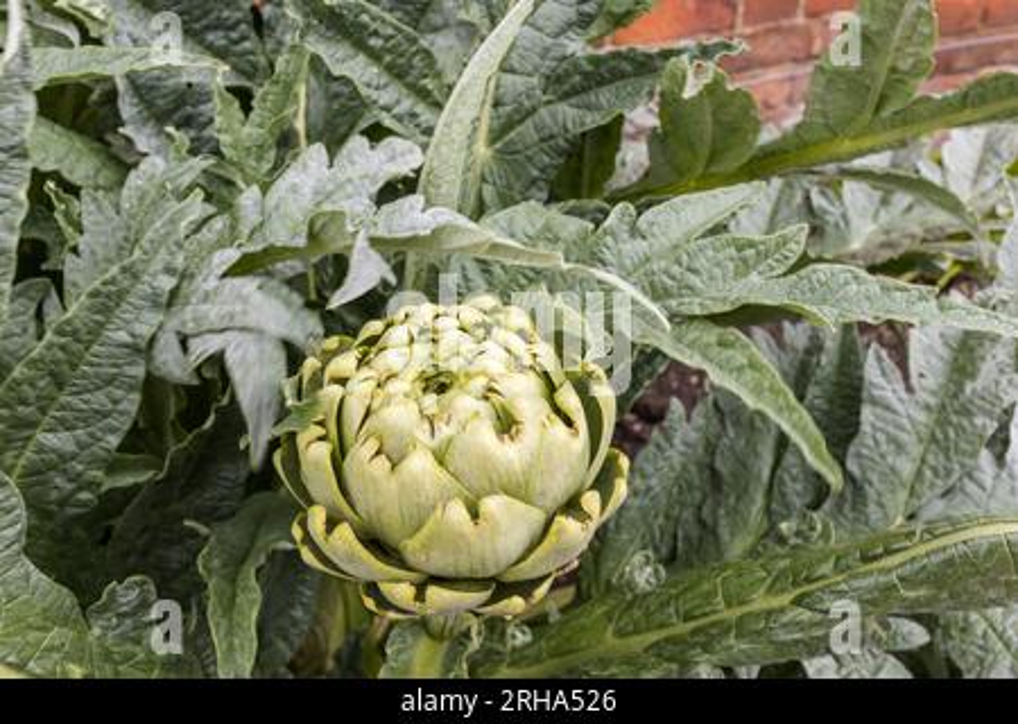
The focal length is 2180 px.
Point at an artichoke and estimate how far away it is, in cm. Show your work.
Location: (449, 460)
Opposite edges: (277, 451), (625, 469)
Apparent size = √((625 − 277)² + (469 − 451)²) = 348 px
Actual size ≈ 10.5 cm
Depth = focal length × actual size ÷ apparent size = 2180 × 10.5 ÷ 348 = 65.8 cm
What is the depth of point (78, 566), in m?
0.75
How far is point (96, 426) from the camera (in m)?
0.71
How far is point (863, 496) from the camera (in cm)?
81.9
